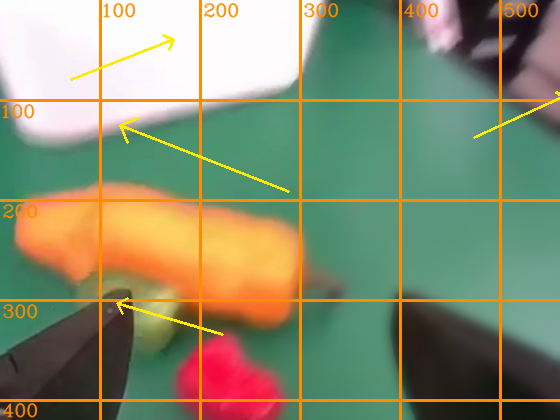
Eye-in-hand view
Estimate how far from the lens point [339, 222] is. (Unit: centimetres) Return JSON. {"value_cm": 24.9}
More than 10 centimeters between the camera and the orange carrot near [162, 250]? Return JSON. {"value": true}
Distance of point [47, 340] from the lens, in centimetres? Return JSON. {"value_cm": 7.3}
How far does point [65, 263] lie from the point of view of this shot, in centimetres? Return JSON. {"value_cm": 19.3}
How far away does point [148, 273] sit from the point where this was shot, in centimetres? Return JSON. {"value_cm": 18.4}
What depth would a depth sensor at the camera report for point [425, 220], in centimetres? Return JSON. {"value_cm": 25.9}
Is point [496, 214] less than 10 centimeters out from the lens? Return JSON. {"value": false}
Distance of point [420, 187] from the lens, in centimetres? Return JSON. {"value_cm": 27.7}
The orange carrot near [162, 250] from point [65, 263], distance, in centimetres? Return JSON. {"value_cm": 4.3}
